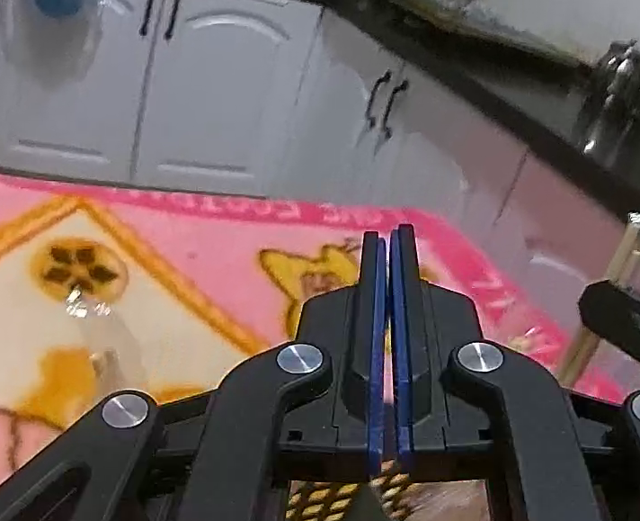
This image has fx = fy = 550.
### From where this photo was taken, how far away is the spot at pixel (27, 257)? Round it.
Estimated at 45 cm.

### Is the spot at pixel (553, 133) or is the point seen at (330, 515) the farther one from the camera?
The spot at pixel (553, 133) sits farther back.

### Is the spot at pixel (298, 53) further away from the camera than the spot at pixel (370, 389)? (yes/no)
Yes

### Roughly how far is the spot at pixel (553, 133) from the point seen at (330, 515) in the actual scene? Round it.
Approximately 56 cm.

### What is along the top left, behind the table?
It is a row of kitchen cabinets.

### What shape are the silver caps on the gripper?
Round, like discs.

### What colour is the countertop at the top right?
The countertop is black.

